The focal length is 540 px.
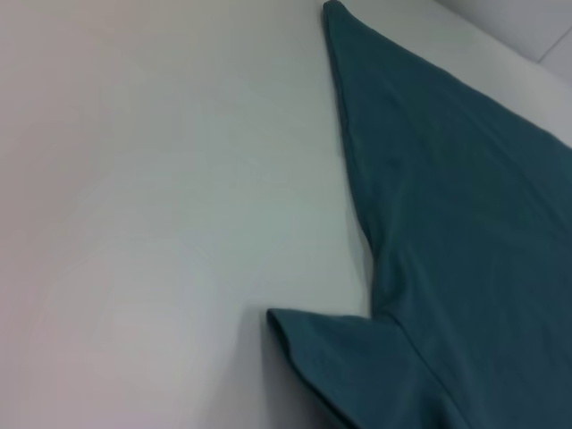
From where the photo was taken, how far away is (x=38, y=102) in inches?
11.42

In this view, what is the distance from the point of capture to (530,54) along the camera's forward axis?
991mm

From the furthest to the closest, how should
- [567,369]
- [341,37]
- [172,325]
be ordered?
1. [341,37]
2. [567,369]
3. [172,325]

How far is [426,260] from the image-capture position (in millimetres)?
383

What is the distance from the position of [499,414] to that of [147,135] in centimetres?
25.8

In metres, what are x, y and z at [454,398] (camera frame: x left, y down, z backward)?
(-0.095, 0.098, -0.300)

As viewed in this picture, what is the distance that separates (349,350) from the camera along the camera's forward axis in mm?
290

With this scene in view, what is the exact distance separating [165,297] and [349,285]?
0.390 ft

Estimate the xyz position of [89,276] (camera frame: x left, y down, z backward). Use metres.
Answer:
(0.082, 0.025, -0.238)

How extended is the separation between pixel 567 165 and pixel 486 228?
29.1cm

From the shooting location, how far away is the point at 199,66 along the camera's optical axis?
1.300 feet

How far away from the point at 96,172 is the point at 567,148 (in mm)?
652

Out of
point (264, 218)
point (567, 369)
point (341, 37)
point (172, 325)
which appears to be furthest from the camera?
point (341, 37)

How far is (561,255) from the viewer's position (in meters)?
0.506

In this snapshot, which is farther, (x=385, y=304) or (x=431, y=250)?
(x=431, y=250)

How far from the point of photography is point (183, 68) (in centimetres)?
38.5

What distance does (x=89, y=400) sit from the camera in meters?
0.205

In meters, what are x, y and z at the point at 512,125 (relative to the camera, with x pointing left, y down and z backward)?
(-0.286, -0.114, -0.675)

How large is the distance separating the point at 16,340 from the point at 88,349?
1.04 inches

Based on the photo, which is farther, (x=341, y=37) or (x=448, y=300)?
(x=341, y=37)

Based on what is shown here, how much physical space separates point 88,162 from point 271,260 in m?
0.109

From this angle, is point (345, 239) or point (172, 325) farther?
point (345, 239)

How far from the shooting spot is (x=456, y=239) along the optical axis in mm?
425
